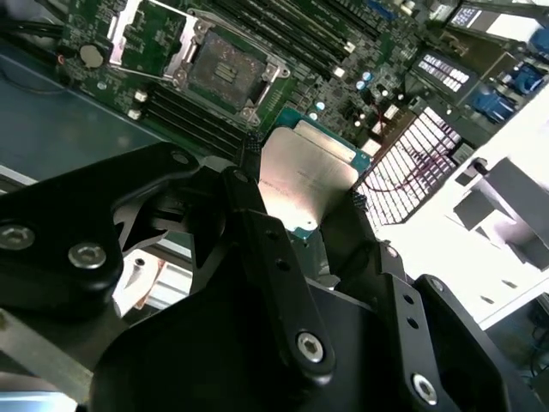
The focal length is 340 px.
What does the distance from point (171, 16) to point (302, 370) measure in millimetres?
318

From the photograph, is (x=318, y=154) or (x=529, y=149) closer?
(x=318, y=154)

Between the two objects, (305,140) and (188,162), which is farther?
(305,140)

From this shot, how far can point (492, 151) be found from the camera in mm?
193

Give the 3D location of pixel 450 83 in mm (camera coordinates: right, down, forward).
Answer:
(126, -85, 239)

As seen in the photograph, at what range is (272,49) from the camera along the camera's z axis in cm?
30.4

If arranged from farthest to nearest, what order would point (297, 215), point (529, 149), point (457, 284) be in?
point (457, 284)
point (529, 149)
point (297, 215)

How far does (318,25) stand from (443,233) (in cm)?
30.1

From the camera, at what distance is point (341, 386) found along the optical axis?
65 mm

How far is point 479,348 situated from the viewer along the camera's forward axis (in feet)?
0.29

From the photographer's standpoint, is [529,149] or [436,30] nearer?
[436,30]

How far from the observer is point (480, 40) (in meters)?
0.23

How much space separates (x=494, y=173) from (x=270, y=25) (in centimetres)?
28.0

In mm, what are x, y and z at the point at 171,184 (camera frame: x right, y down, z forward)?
(-29, -6, 97)

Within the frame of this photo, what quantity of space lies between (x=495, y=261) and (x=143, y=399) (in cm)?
52.7

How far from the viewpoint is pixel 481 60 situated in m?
0.22

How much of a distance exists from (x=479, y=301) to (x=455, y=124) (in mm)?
377

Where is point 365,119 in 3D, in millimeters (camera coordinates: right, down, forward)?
(91, -83, 333)

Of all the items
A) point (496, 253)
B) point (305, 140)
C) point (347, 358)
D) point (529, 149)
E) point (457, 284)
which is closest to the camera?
point (347, 358)

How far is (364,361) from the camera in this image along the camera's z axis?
7.3 centimetres

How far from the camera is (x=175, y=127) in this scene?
0.35 metres

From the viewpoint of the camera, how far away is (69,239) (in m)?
0.06

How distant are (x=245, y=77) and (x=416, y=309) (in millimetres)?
279
